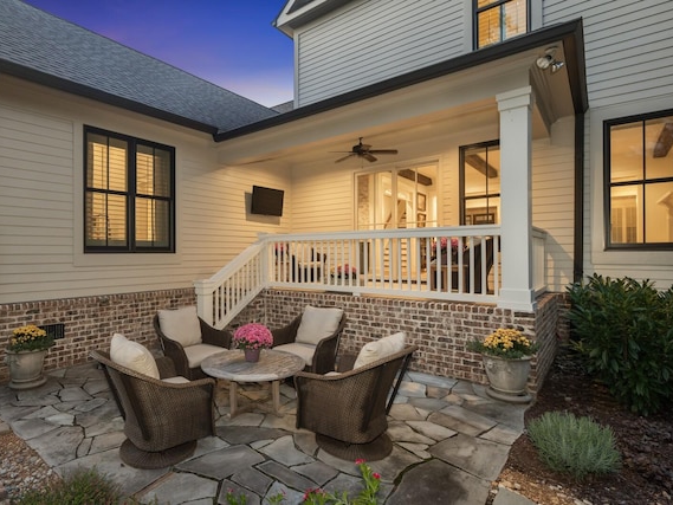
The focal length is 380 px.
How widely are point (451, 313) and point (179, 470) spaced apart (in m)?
3.61

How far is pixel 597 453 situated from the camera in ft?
9.01

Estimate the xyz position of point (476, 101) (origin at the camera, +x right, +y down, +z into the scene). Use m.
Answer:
(1.80, -1.95, 4.93)

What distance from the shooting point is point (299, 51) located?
32.3 feet

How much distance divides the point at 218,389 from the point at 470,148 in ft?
19.2

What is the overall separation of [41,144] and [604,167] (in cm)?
838

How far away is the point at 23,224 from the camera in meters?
5.21

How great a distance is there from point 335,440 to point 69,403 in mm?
3092

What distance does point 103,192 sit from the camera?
6.11 metres

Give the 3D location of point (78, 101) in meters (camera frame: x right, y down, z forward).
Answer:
(-3.86, -2.27, 5.70)

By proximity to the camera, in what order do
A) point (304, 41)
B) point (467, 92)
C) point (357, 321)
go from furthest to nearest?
point (304, 41)
point (357, 321)
point (467, 92)

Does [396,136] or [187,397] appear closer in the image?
[187,397]

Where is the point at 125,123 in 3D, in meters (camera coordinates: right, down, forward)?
(-3.52, -2.16, 6.36)

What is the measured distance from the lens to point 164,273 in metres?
6.84

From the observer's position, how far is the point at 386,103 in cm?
564

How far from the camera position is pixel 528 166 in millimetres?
4565

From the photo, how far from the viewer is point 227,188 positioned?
8.00 metres

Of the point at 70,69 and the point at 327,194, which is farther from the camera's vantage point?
the point at 327,194

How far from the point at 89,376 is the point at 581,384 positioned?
6.50m

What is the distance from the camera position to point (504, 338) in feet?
14.1

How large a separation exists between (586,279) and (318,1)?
8.22 meters

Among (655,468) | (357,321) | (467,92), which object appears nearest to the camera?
(655,468)
